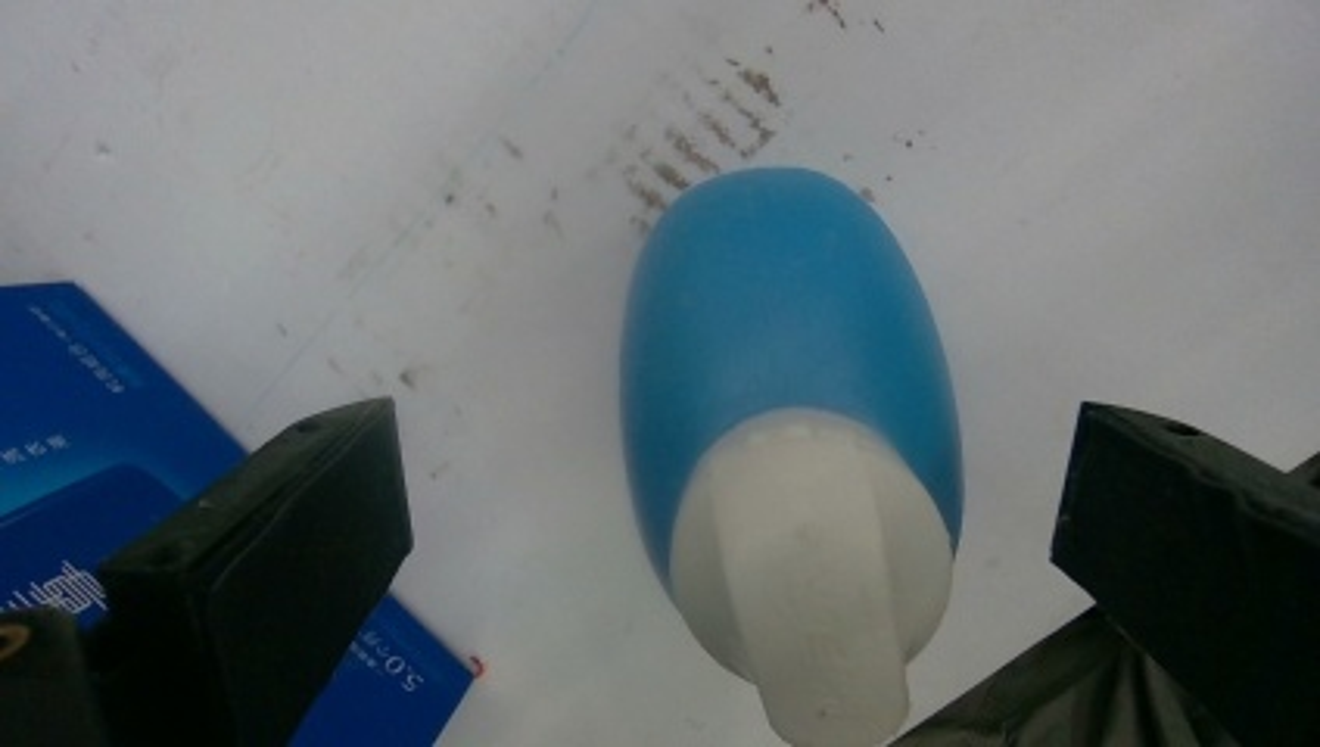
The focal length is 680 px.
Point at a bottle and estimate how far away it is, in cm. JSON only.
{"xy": [786, 393], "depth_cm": 8.9}
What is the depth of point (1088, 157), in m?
0.236
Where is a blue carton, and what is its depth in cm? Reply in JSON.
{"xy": [116, 446], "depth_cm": 24.9}
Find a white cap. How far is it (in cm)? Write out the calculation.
Pixel: (814, 552)
Edges: (714, 449), (904, 671)
Size in pixels = √((904 - 714)² + (671 - 449)²) = 292 px
Physical size ≈ 3.2 cm
Distance = focal length × physical size / size in pixels = 680 × 3.2 / 292 = 7.5 cm
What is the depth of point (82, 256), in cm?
28.6
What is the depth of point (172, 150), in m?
0.272
